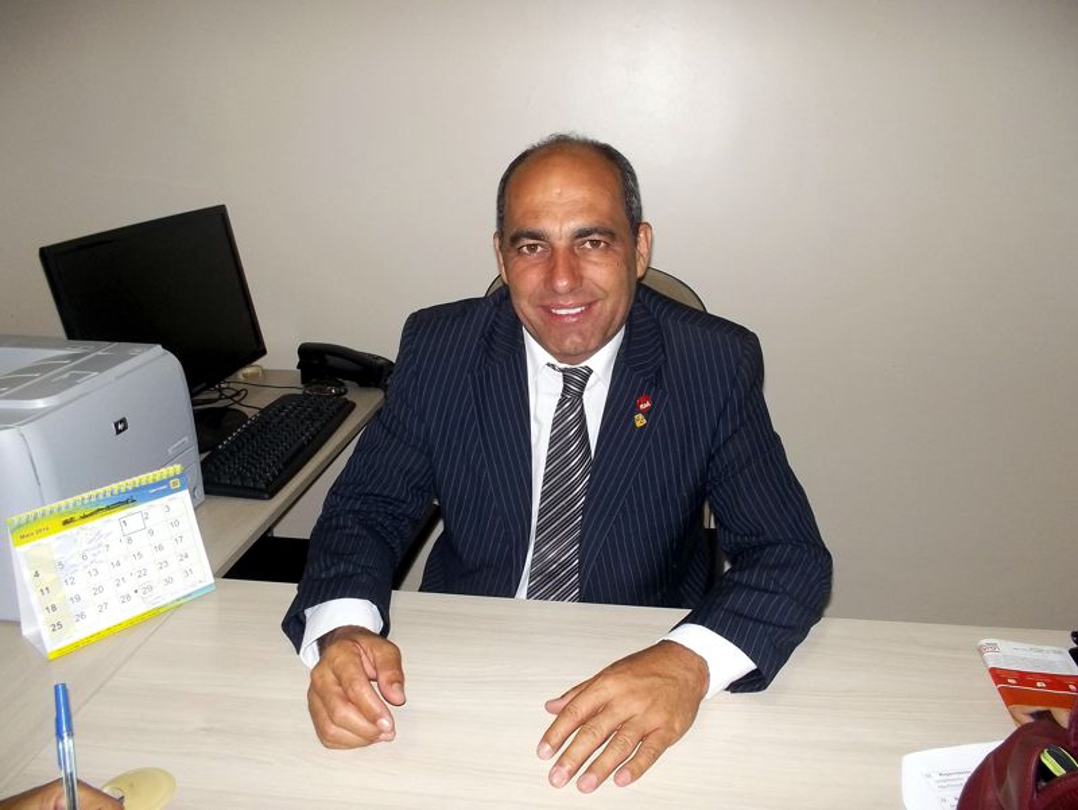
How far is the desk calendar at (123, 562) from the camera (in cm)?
105.8
